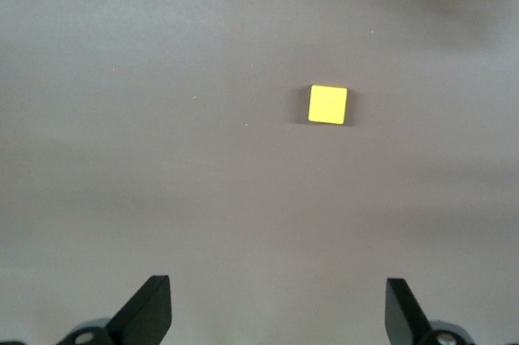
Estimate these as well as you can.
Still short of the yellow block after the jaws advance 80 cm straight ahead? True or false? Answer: false
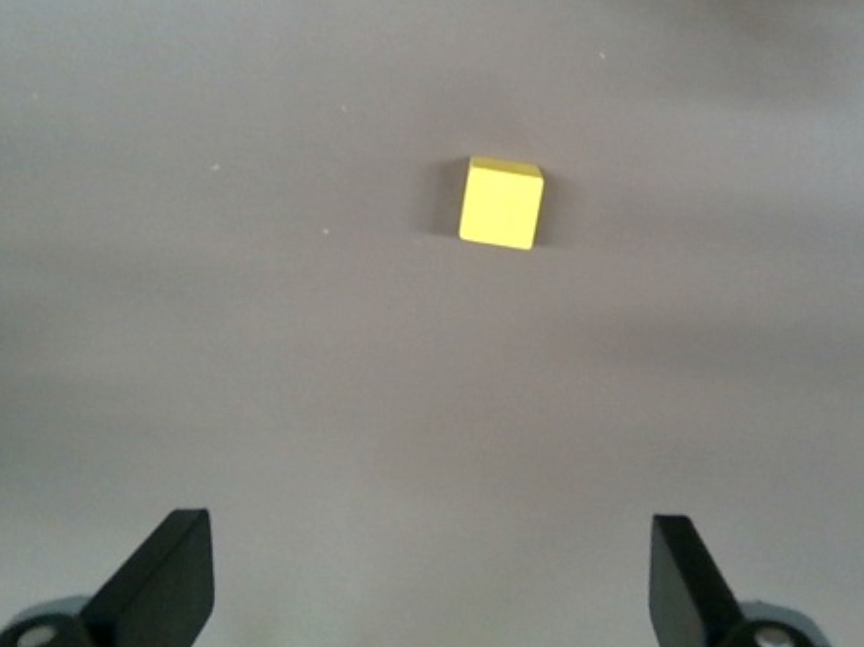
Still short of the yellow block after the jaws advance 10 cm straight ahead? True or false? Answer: true
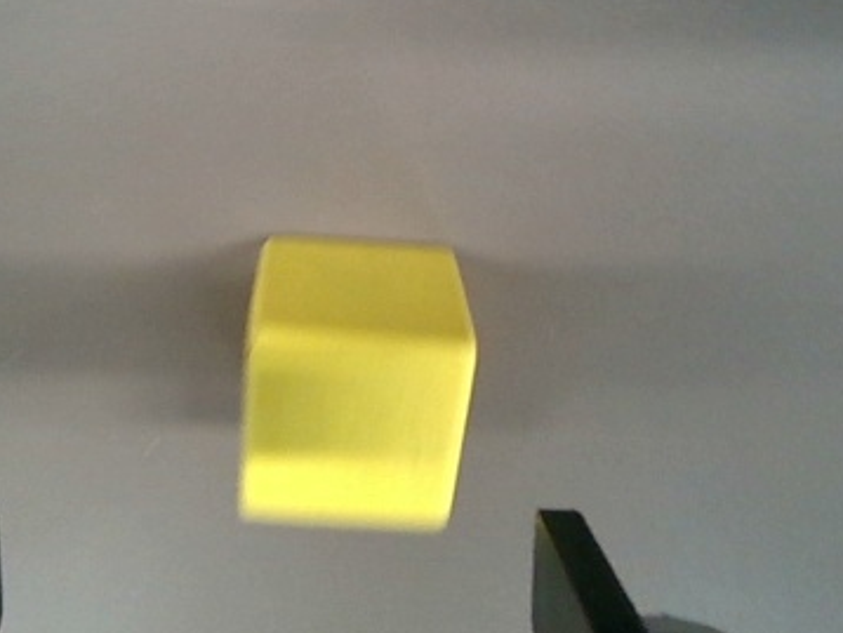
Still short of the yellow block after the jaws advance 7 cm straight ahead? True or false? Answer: false
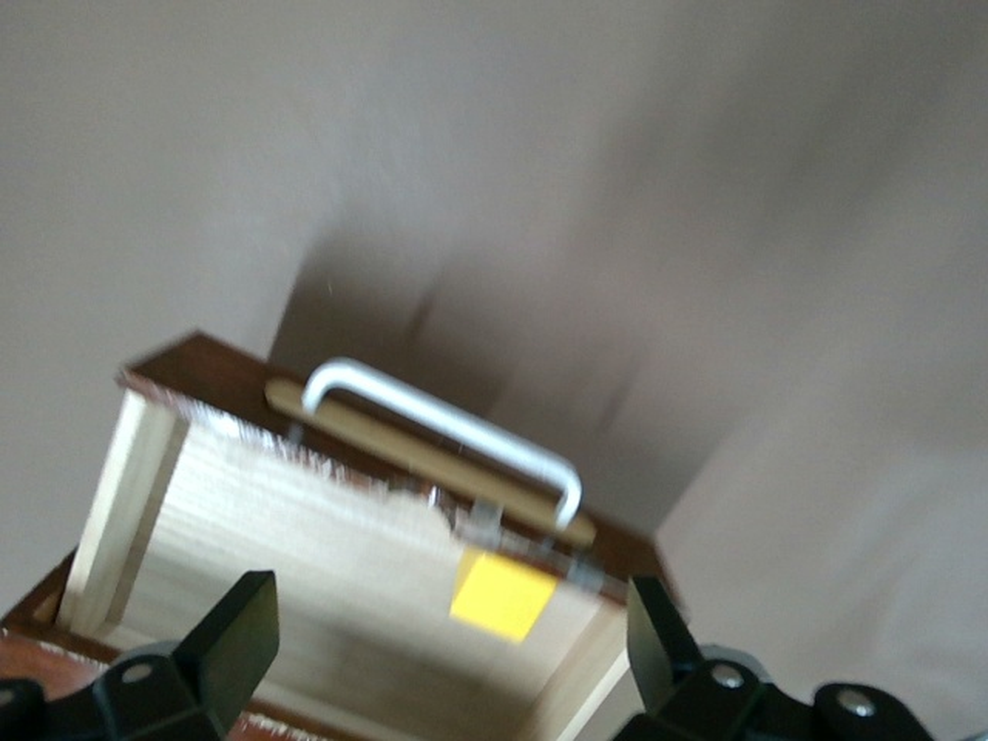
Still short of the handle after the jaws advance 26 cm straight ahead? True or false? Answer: false
